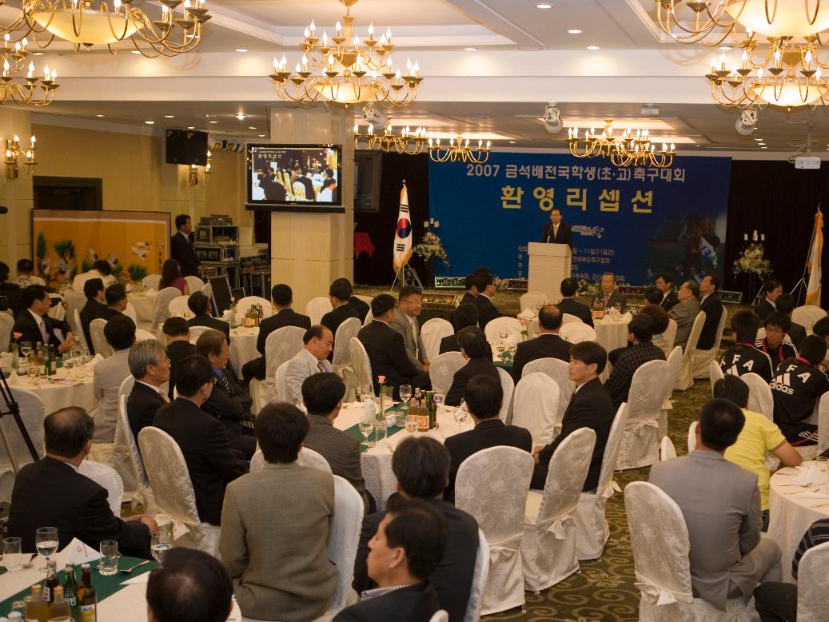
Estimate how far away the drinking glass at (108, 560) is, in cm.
344.3
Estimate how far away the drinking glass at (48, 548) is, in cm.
332.6
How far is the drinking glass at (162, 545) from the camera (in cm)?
373.6
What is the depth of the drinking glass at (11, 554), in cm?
346.9
